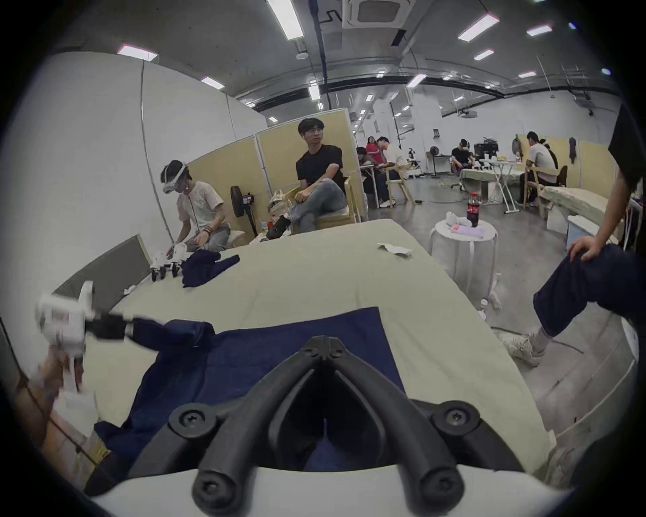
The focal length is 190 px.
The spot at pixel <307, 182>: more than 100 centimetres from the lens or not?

Yes.

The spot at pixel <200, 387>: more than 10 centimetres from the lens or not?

Yes.

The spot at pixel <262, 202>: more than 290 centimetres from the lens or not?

No.

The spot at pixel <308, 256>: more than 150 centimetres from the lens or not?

No.

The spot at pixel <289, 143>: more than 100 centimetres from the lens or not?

Yes.

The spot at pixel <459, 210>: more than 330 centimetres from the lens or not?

No.

